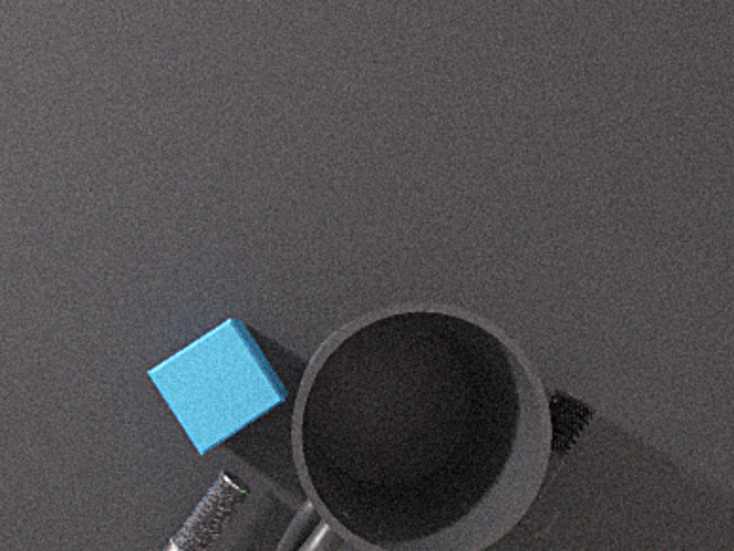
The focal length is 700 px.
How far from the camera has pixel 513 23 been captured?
13.16 inches

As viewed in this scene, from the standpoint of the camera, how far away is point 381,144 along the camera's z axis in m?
0.325

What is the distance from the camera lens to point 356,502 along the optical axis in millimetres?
256

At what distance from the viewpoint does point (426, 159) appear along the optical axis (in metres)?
0.326

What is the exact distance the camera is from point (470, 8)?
33.3 cm

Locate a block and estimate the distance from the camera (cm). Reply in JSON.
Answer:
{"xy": [218, 385], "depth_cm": 27.2}

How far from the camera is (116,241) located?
312 millimetres

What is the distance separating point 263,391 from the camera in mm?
273

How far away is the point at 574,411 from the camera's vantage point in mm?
295

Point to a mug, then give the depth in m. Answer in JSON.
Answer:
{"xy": [413, 442], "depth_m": 0.310}
